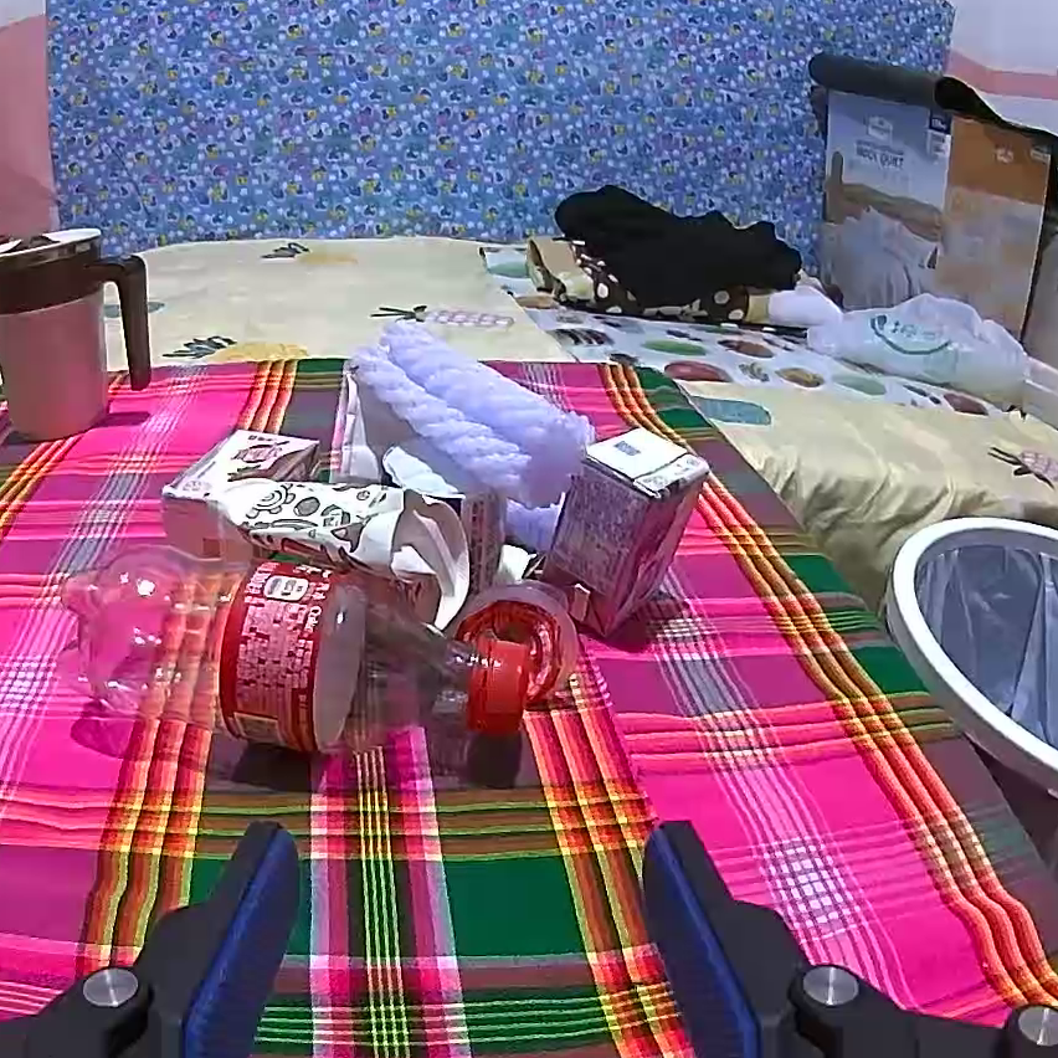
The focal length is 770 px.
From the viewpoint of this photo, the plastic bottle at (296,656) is 218 mm away.
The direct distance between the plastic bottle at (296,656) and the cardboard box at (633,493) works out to 136 mm.
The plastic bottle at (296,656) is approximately 56 mm in width.
